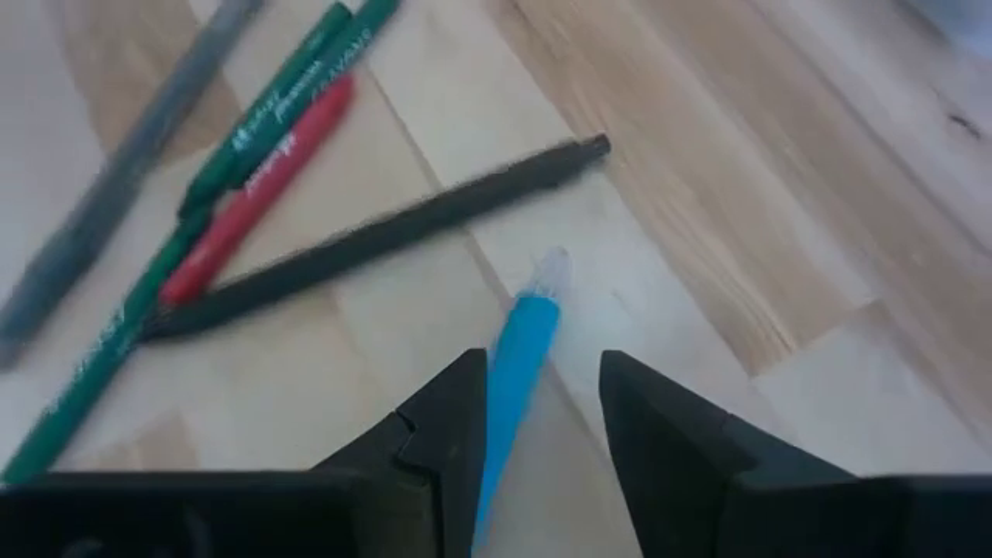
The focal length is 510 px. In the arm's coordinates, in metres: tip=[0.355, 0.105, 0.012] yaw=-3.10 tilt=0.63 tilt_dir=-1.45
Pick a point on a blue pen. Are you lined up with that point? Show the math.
Blue pen: pixel (509, 377)
Going straight down, the gripper lands at: (543, 376)
Gap right in the picture: about -0.009 m
Gap up in the picture: about -0.001 m
Picture right, in the arm's axes = (cos(yaw), sin(yaw)) = (cos(-3.10), sin(-3.10)) = (-0.999, -0.042)
Picture up, in the arm's axes = (-sin(yaw), cos(yaw)) = (0.042, -0.999)
Move = gap right * picture right + gap up * picture up = -0.009 * (-0.999, -0.042) + (-0.001) * (0.042, -0.999) = (0.009, 0.001) m
Target = tip + move = (0.355, 0.105) + (0.009, 0.001) = (0.364, 0.106) m
Distance to move = sqrt(0.009^2 + 0.001^2) = 0.009 m
Lined up (within 0.02 m)? 0.009 < 0.02, so yes
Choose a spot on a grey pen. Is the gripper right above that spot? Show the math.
Grey pen: pixel (124, 168)
Going straight down, the gripper lands at: (543, 376)
Gap right in the picture: about -0.131 m
Gap up in the picture: about 0.066 m
Picture right, in the arm's axes = (cos(yaw), sin(yaw)) = (cos(-3.10), sin(-3.10)) = (-0.999, -0.042)
Picture up, in the arm's axes = (-sin(yaw), cos(yaw)) = (0.042, -0.999)
Move = gap right * picture right + gap up * picture up = -0.131 * (-0.999, -0.042) + 0.066 * (0.042, -0.999) = (0.134, -0.060) m
Target = tip + move = (0.355, 0.105) + (0.134, -0.060) = (0.489, 0.045) m
Distance to move = sqrt(0.134^2 + (-0.060)^2) = 0.147 m
Lined up (within 0.02 m)? 0.147 >= 0.02, so no
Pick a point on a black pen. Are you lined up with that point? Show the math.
Black pen: pixel (380, 234)
Going straight down, the gripper lands at: (543, 376)
Gap right in the picture: about -0.046 m
Gap up in the picture: about 0.040 m
Picture right, in the arm's axes = (cos(yaw), sin(yaw)) = (cos(-3.10), sin(-3.10)) = (-0.999, -0.042)
Picture up, in the arm's axes = (-sin(yaw), cos(yaw)) = (0.042, -0.999)
Move = gap right * picture right + gap up * picture up = -0.046 * (-0.999, -0.042) + 0.040 * (0.042, -0.999) = (0.048, -0.038) m
Target = tip + move = (0.355, 0.105) + (0.048, -0.038) = (0.403, 0.067) m
Distance to move = sqrt(0.048^2 + (-0.038)^2) = 0.061 m
Lined up (within 0.02 m)? 0.061 >= 0.02, so no
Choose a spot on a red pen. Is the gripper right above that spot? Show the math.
Red pen: pixel (256, 189)
Going straight down, the gripper lands at: (543, 376)
Gap right in the picture: about -0.086 m
Gap up in the picture: about 0.056 m
Picture right, in the arm's axes = (cos(yaw), sin(yaw)) = (cos(-3.10), sin(-3.10)) = (-0.999, -0.042)
Picture up, in the arm's axes = (-sin(yaw), cos(yaw)) = (0.042, -0.999)
Move = gap right * picture right + gap up * picture up = -0.086 * (-0.999, -0.042) + 0.056 * (0.042, -0.999) = (0.088, -0.052) m
Target = tip + move = (0.355, 0.105) + (0.088, -0.052) = (0.443, 0.053) m
Distance to move = sqrt(0.088^2 + (-0.052)^2) = 0.102 m
Lined up (within 0.02 m)? 0.102 >= 0.02, so no
